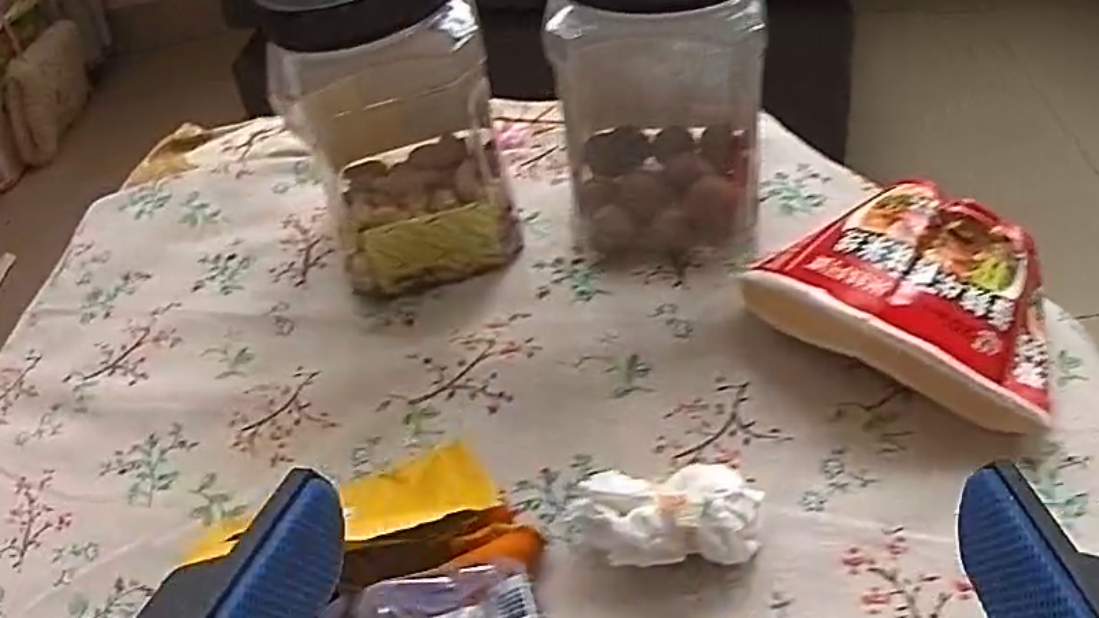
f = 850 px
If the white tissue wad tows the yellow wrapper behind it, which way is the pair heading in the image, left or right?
right
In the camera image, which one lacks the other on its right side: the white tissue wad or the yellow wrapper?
the white tissue wad
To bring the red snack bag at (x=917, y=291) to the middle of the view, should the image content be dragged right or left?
left
